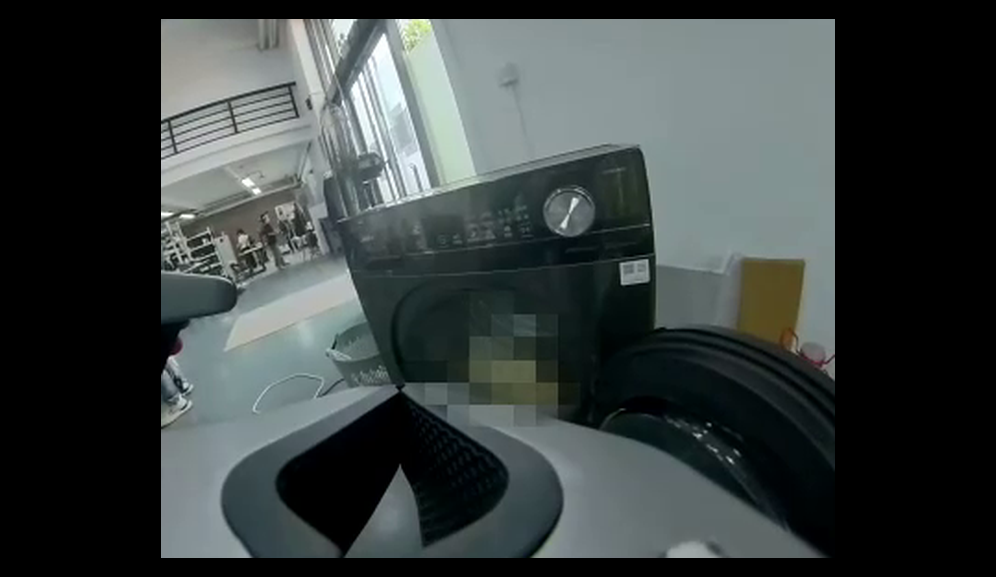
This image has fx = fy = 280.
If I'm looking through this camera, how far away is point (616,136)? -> Around 891 mm.
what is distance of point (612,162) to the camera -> Close to 330 mm.
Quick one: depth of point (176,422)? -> Somewhere near 840 mm.
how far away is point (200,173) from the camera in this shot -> Roughly 2349 mm.
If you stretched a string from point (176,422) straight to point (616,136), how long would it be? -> roughly 2546 mm
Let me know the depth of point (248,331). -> I'd estimate 1875 mm.
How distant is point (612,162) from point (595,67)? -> That's roughly 772 mm.
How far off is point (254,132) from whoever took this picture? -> I'd say 2706 mm.
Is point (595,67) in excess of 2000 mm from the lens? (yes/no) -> No.
